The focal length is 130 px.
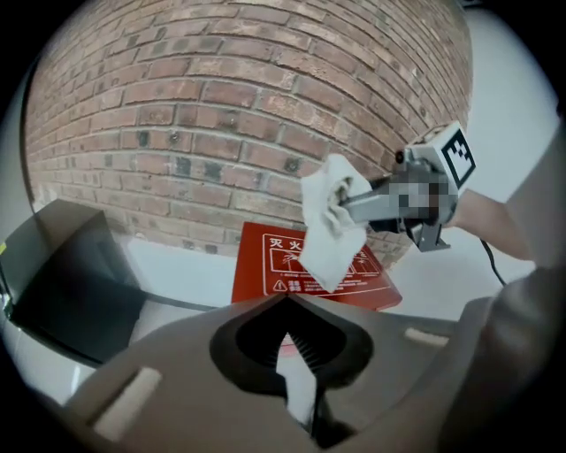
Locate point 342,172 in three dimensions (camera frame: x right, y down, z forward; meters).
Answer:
(0.059, -0.057, 0.124)

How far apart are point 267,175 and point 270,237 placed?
0.513ft

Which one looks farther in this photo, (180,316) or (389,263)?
(389,263)

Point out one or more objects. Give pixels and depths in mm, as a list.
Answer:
- cloth (327, 234): 143 mm
- box (270, 270): 197 mm

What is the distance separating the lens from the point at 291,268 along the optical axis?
0.212m

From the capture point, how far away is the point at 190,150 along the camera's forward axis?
245 millimetres

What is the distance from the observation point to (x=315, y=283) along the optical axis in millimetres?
202

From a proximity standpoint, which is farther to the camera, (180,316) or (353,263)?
(180,316)

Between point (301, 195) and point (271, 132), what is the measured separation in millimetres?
176

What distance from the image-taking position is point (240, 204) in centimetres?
34.0

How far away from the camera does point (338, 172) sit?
124 mm

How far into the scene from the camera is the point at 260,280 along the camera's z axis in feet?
0.586

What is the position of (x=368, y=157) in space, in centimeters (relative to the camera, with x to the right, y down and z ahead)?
(23.4, -20.0, 31.1)

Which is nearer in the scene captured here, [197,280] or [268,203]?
[268,203]

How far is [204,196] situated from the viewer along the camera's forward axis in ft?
1.022

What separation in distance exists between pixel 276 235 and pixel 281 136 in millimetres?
221

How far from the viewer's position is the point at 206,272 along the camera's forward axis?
0.436 metres

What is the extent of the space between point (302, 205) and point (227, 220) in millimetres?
214
